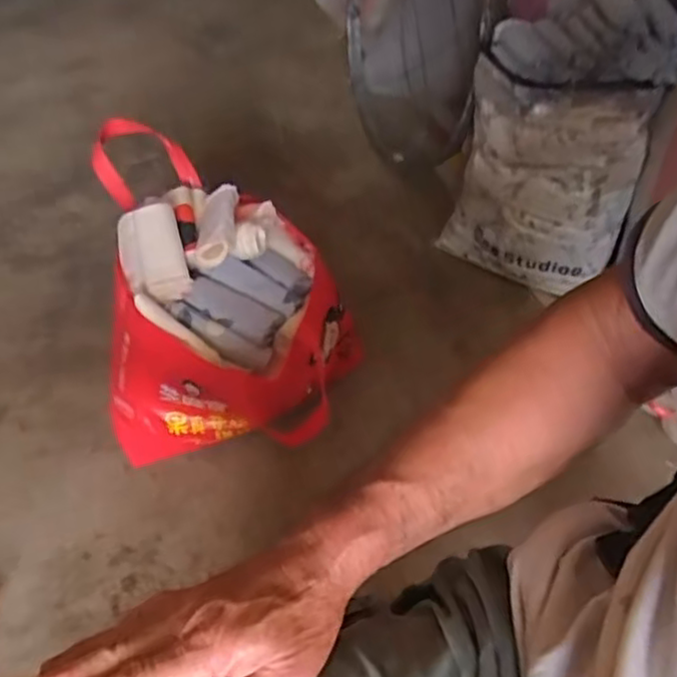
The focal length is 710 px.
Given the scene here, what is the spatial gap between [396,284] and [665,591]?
85.8cm

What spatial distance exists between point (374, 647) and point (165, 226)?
641 mm

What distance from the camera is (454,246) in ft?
3.973

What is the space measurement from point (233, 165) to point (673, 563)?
4.150 ft

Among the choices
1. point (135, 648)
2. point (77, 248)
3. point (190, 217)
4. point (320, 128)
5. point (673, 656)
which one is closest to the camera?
point (673, 656)

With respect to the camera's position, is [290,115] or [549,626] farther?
[290,115]

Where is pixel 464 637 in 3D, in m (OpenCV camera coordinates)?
(0.070, 0.166, 0.400)

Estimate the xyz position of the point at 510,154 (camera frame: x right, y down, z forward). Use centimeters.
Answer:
(24.3, -26.1, 100.7)

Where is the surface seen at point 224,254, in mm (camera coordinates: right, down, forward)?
(-142, -105, 875)

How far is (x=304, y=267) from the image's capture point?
901 mm

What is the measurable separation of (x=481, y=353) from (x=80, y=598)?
2.227 ft

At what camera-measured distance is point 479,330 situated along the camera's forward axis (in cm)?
114.3

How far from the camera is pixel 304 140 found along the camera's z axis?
4.961 ft

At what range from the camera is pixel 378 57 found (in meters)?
1.517

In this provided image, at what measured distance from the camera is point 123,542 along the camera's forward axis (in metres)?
0.903

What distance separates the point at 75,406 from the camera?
1029 millimetres

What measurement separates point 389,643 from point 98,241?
112.0cm

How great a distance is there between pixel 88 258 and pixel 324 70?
0.767 meters

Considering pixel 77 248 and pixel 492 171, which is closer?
pixel 492 171

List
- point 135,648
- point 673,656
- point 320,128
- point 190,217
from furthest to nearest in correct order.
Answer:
point 320,128, point 190,217, point 135,648, point 673,656

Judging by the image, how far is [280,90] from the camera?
5.461 feet

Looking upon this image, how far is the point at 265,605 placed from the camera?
0.374 meters

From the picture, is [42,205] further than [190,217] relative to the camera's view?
Yes
